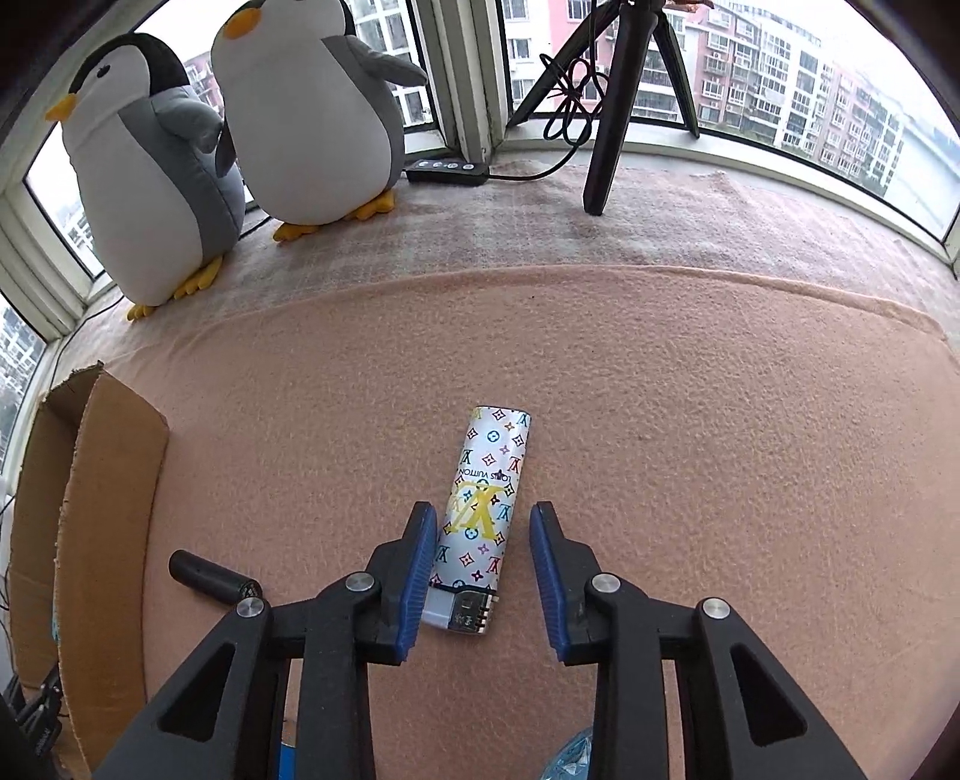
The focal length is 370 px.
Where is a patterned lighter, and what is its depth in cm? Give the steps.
Location: (471, 540)
Edges: (446, 512), (509, 525)
Size in pixels = √((509 - 446)² + (525 - 512)²) = 64 px
Physical size ≈ 2.2 cm
Depth = focal length × physical size / size in pixels = 370 × 2.2 / 64 = 12.7 cm
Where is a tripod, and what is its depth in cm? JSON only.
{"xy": [618, 112], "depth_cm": 15.8}
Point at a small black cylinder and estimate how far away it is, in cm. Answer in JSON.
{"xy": [201, 575], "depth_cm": 11.4}
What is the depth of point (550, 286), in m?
0.179
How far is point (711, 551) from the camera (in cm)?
11.2
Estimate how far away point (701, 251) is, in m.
0.186
